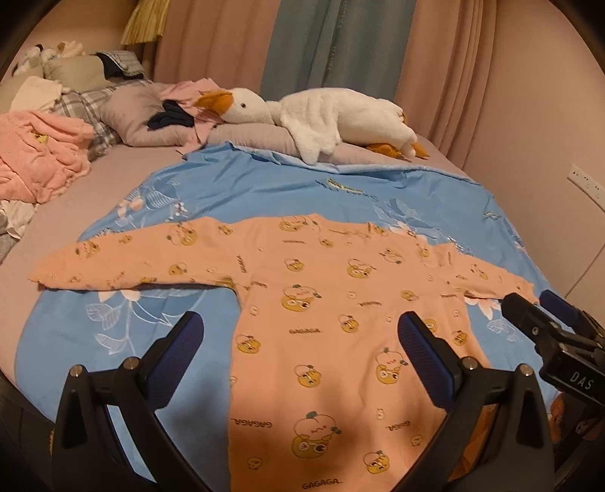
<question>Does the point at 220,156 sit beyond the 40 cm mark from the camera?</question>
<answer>yes</answer>
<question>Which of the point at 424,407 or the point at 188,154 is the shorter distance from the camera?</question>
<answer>point at 424,407</answer>
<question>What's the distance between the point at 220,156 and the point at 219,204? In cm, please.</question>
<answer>25.4</answer>
